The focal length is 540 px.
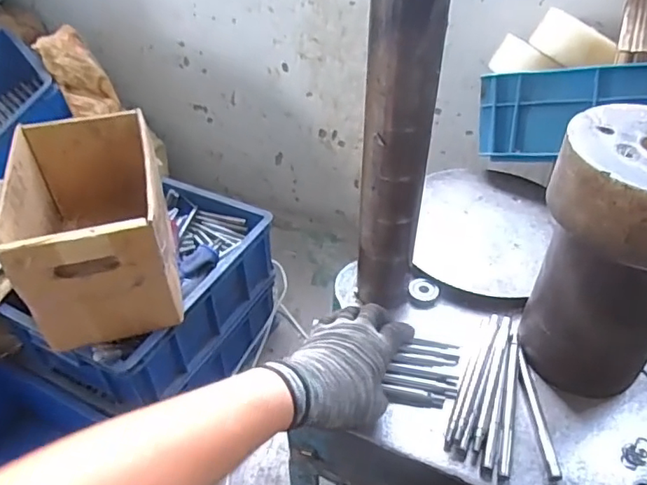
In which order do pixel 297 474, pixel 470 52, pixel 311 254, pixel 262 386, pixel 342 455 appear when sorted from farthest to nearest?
pixel 311 254, pixel 470 52, pixel 297 474, pixel 342 455, pixel 262 386

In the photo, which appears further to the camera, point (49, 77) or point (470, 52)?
point (49, 77)

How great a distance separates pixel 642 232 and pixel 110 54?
4.485ft

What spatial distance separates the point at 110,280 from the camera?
0.738 metres

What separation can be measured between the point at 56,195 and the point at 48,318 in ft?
0.896

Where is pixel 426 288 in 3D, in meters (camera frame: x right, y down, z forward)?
(0.125, 0.056, 0.646)

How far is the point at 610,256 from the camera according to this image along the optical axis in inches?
17.04

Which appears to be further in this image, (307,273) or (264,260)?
(307,273)

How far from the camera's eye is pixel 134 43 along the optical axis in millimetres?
1356

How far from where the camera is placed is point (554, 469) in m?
0.482

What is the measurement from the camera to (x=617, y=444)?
0.507 m

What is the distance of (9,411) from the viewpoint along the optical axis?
0.921m

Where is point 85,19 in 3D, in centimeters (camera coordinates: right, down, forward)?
(-58.6, -55.0, 139.0)

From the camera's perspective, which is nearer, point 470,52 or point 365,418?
point 365,418

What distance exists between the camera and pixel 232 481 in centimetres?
92.9

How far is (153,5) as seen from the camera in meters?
1.272

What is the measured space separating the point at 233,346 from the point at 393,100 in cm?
68.5

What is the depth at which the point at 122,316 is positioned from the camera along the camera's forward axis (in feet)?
2.589

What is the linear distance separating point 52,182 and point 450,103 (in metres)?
0.748

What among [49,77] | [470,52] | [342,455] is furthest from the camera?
[49,77]

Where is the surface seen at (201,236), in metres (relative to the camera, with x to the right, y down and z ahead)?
(-0.230, -0.010, 1.036)

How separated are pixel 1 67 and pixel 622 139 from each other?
141.1cm

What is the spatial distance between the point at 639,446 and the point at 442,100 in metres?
0.765
